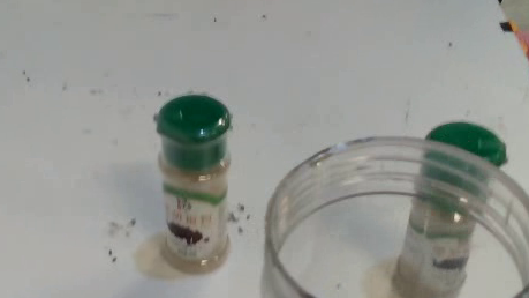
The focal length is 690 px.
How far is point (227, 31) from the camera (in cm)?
59.4
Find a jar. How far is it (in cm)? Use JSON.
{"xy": [194, 121], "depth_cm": 34.3}
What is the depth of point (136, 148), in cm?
48.8
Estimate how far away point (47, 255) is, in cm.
42.0
